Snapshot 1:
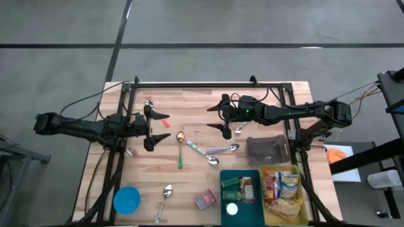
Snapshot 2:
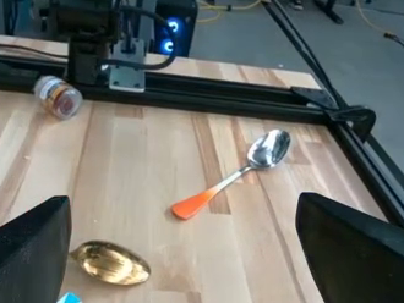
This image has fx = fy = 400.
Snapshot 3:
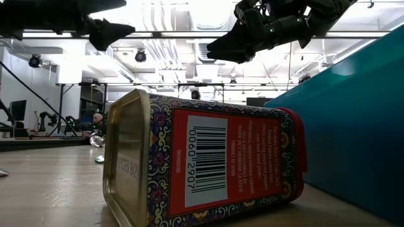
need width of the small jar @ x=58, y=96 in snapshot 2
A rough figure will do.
44 mm

